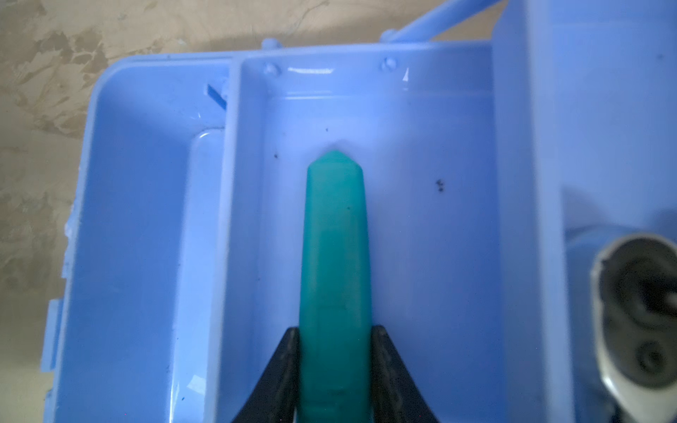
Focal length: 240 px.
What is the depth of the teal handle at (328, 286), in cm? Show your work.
True size ≈ 2.6 cm
Edges: (301, 286), (370, 287)
Size in the image = √((370 − 301)² + (287 − 286)²) = 69 px
Distance from the camera = focal length × true size / size in the image = 240 × 2.6 / 69 = 9.0 cm
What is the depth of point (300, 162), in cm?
11.1
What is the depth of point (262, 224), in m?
0.110
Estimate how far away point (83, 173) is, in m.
0.122
